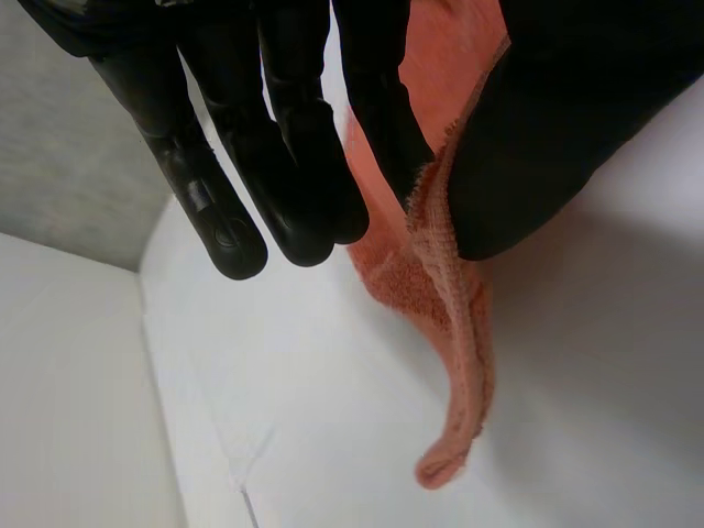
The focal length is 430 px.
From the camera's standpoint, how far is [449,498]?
0.613 feet

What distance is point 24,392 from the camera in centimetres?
39.5

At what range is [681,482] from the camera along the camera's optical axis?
0.447 feet

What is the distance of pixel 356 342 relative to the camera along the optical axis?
26.1 cm

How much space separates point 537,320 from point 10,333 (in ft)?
1.67

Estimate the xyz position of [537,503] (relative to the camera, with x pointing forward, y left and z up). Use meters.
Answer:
(0.161, -0.069, -0.089)

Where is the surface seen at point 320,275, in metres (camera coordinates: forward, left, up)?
(0.306, 0.023, -0.006)

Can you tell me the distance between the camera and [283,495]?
0.27 m

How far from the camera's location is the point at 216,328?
0.41 metres

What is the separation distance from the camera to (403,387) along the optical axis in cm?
22.6

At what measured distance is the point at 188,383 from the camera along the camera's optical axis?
41.6 centimetres

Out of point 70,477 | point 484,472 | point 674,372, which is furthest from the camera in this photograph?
point 70,477

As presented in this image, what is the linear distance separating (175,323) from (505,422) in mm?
416

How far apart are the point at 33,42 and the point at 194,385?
19.98 inches

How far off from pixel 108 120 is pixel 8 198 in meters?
0.18

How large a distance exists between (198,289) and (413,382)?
323mm

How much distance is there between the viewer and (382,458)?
8.71 inches

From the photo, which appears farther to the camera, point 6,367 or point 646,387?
point 6,367

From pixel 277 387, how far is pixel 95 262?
1.745 feet

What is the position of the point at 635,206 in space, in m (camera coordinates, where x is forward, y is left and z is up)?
(0.168, -0.111, 0.024)

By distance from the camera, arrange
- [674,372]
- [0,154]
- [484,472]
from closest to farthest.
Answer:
[674,372] → [484,472] → [0,154]

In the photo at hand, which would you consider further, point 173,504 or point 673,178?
point 173,504

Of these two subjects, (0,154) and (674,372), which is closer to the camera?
(674,372)
